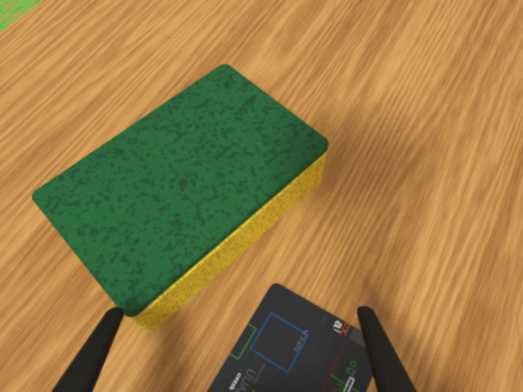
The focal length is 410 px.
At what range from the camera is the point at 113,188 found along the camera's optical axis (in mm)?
172

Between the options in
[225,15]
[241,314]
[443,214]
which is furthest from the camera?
[225,15]

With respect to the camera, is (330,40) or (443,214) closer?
(443,214)

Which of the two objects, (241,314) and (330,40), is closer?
(241,314)

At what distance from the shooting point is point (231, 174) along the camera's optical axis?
0.174 metres

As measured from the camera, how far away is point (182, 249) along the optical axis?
158 mm

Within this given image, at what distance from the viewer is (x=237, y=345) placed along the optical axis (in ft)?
0.563

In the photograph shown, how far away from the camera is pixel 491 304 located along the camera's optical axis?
17.9 centimetres

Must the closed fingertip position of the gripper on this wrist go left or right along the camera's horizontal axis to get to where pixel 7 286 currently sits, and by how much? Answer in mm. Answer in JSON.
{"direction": "left", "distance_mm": 108}

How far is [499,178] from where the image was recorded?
0.688ft

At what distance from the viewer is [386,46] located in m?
0.259

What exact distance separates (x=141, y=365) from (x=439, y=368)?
0.397 ft

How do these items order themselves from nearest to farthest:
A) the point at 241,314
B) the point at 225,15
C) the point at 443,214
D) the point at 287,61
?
the point at 241,314 < the point at 443,214 < the point at 287,61 < the point at 225,15

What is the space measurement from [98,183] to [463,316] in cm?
16.5

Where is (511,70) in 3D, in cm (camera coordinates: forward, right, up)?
(24.6, 14.9, 7.5)

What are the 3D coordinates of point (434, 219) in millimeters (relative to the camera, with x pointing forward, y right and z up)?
(199, 83, -11)

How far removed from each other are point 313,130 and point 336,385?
107mm

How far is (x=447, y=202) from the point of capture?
0.668 feet

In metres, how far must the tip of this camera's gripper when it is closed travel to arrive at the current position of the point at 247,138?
0.079

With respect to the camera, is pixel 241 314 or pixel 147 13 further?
pixel 147 13

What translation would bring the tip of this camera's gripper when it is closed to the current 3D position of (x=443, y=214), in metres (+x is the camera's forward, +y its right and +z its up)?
(0.063, 0.096, 0.029)

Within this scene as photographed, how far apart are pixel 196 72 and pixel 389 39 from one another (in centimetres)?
12.3

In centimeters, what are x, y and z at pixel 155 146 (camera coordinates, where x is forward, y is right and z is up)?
(18.2, -4.7, 2.2)

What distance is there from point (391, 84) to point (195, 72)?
0.117m

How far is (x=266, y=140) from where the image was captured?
0.182 m

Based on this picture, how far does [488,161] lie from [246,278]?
0.459ft
